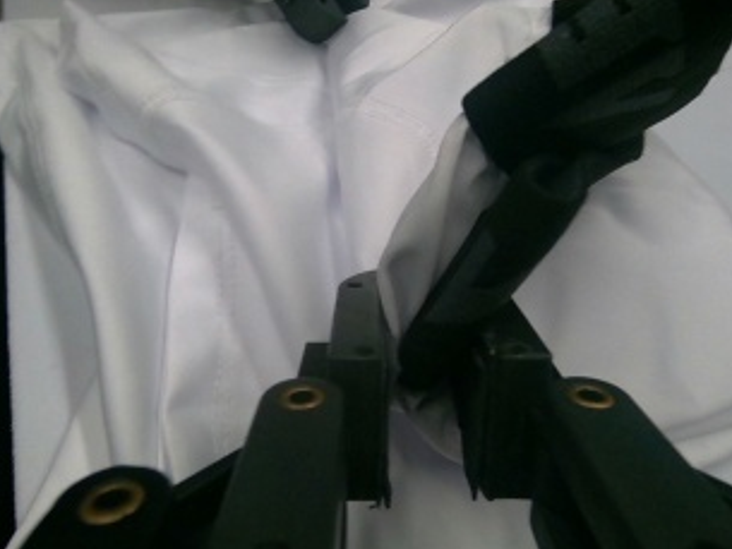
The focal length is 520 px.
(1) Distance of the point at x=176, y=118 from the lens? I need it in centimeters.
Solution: around 14.8 centimeters
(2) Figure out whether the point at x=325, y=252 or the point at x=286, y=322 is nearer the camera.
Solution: the point at x=286, y=322
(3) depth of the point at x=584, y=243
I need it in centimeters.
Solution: around 17.2 centimeters
